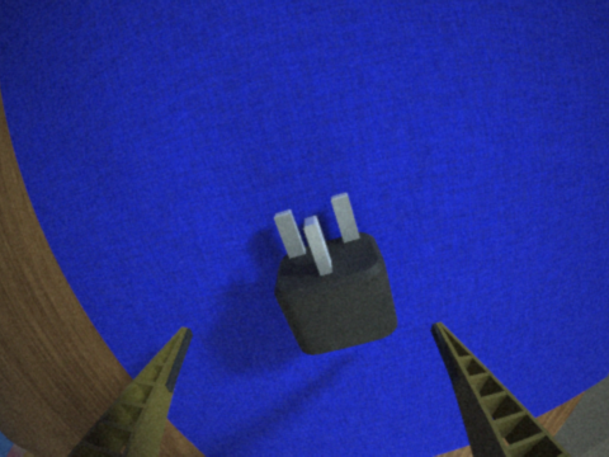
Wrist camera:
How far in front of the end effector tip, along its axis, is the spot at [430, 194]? about 25 millimetres
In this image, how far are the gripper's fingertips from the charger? about 33 millimetres
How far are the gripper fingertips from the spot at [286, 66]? about 103 millimetres
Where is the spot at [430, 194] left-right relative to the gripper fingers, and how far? right 49 millimetres
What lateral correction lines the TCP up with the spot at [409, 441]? right 79 millimetres
